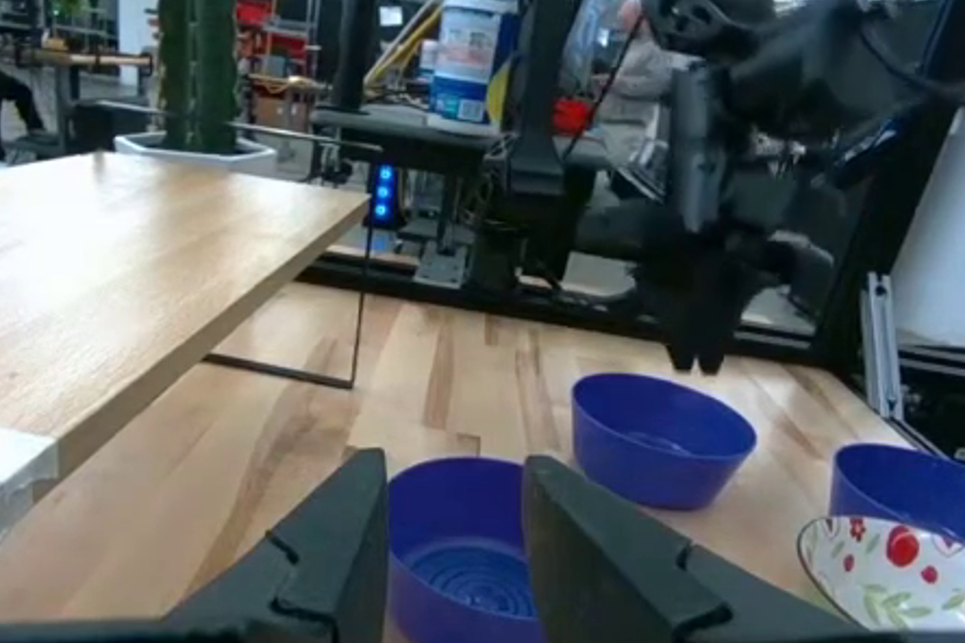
Straight-line range from the fingertips to the patterned bowl at (907, 581): 326 mm.
Straight-line range from the fingertips to the blue bowl at (459, 568): 261 mm.
